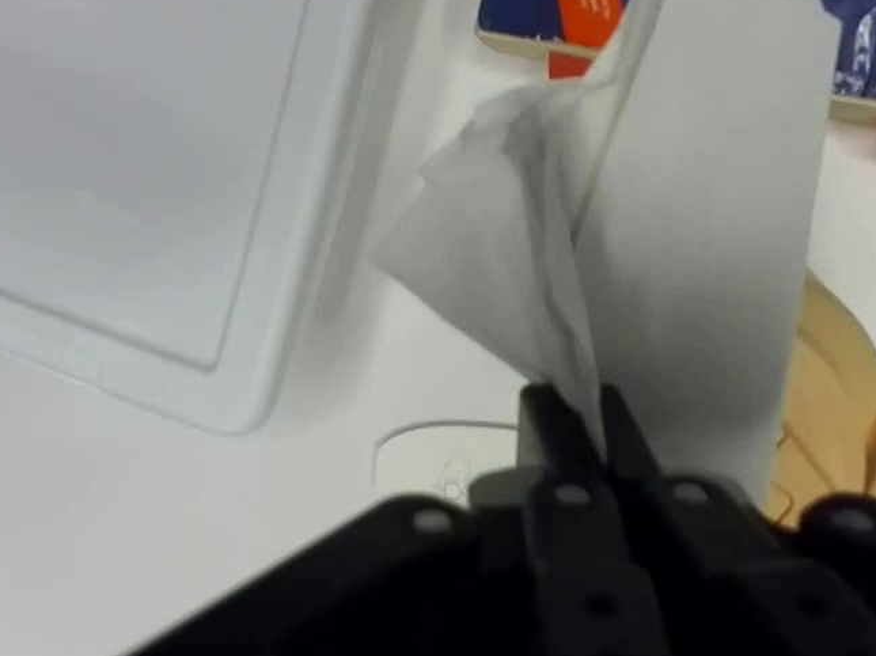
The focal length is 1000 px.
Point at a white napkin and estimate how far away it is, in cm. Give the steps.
Position in the image: (599, 235)
Opposite edges: (553, 383), (837, 37)
Size in pixels = sqrt((837 - 553)**2 + (383 - 37)**2) = 448 px
Physical size ~ 7.5 cm
Distance = focal length * physical size / size in pixels = 1000 * 7.5 / 448 = 16.7 cm
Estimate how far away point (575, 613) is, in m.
0.10
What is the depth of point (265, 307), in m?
0.37
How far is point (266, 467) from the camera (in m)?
0.52
